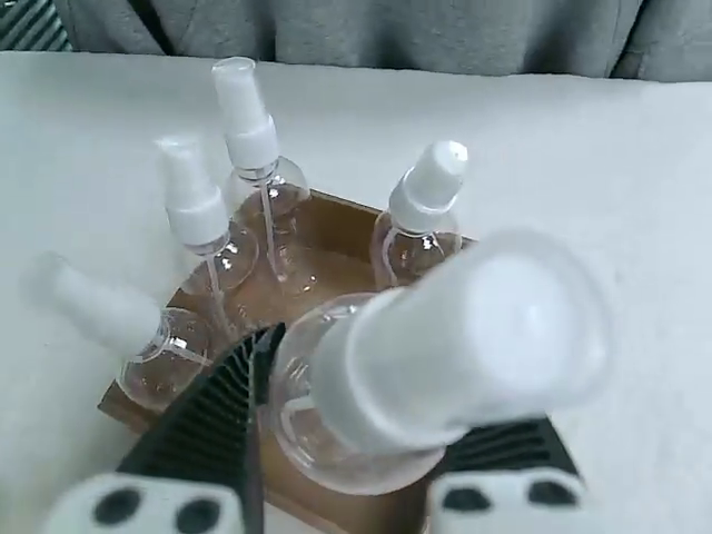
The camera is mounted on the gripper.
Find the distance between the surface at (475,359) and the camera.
70 mm.
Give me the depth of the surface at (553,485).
78 mm.
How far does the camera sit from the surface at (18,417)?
Its depth is about 280 mm.
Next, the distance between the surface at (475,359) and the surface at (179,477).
About 50 mm.
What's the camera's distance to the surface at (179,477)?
Its depth is about 80 mm.
